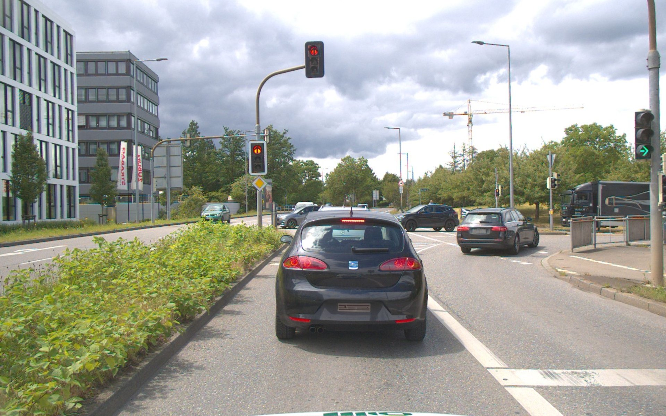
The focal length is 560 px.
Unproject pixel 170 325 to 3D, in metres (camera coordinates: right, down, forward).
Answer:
(-1.65, 1.13, 5.48)

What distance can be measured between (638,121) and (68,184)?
52.9m

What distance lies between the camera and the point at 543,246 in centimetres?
2107

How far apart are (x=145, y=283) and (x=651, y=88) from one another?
9.05 metres

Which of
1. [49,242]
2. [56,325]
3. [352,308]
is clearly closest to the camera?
[56,325]

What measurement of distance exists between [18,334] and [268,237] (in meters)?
12.5

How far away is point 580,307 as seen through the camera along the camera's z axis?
8.71m

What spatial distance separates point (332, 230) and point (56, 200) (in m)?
50.2

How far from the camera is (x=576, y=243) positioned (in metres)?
18.1

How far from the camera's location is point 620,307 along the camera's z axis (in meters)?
8.66

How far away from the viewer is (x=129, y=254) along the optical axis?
9.89m

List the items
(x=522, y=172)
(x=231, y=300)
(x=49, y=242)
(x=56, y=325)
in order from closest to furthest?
(x=56, y=325), (x=231, y=300), (x=49, y=242), (x=522, y=172)

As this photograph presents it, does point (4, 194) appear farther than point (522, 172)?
No

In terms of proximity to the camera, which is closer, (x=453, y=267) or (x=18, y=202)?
(x=453, y=267)

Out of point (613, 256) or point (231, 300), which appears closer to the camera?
point (231, 300)

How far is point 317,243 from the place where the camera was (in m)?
6.64

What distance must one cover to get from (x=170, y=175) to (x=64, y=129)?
1623cm

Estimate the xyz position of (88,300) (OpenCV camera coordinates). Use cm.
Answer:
(-296, 108, 662)

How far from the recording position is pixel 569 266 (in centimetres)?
1416

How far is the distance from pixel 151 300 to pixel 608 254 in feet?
48.6

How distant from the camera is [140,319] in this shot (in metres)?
5.01

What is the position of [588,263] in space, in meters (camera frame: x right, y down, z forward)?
(6.62, 1.48, 14.86)

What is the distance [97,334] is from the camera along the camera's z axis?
441cm
